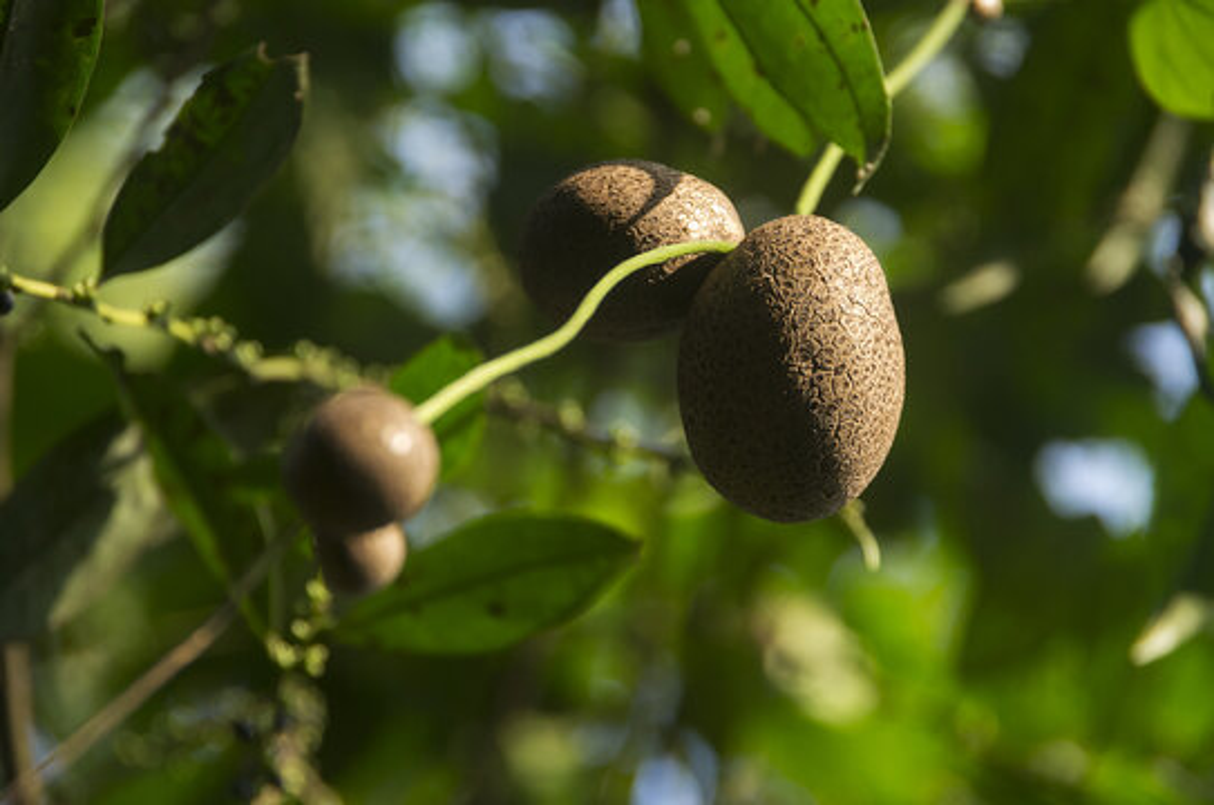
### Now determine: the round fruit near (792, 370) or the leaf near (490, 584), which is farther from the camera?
The leaf.

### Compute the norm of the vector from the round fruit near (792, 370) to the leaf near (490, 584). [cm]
12.3 centimeters.

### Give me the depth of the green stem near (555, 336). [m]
0.348 meters.

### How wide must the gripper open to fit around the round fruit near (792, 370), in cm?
4.2 centimeters.

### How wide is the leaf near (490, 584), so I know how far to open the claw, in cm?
3.0 centimeters.

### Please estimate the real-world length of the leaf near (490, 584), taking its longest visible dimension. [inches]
2.9 inches.

